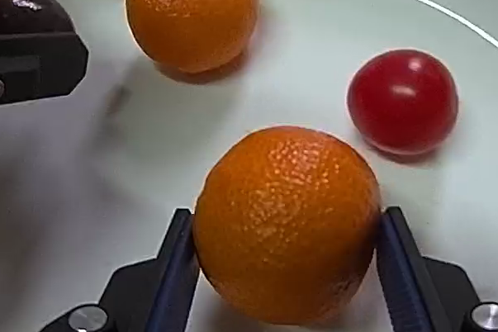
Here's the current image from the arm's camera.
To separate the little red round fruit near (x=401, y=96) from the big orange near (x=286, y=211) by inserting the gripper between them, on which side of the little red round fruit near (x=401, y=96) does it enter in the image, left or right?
left
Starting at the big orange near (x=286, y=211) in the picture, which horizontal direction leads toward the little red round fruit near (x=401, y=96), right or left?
right
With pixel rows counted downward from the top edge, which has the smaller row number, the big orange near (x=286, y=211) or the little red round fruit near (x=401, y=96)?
the little red round fruit
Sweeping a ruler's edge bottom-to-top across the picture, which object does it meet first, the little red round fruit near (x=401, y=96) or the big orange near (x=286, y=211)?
the big orange
